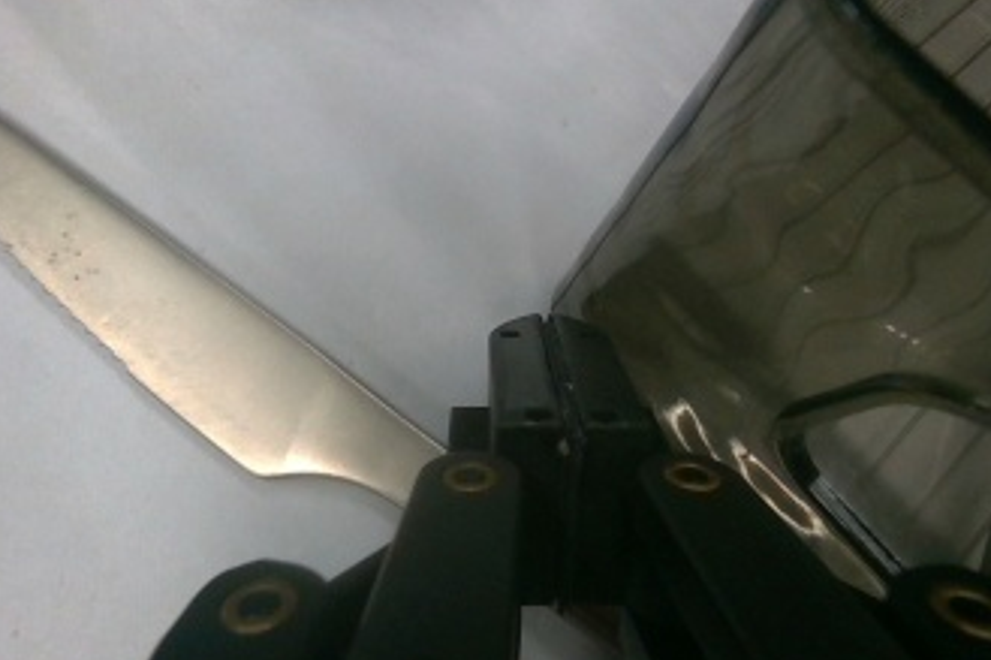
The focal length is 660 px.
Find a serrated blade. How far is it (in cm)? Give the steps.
Pixel: (143, 320)
Endpoints: (88, 326), (160, 233)
Span in pixels = √((160 − 88)² + (326 − 233)²) = 118 px
True span ≈ 1.9 cm
Distance from the camera = focal length × true span ÷ span in pixels = 660 × 1.9 ÷ 118 = 10.6 cm
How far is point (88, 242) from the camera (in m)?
0.108
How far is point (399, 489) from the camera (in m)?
0.099
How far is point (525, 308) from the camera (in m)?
0.117
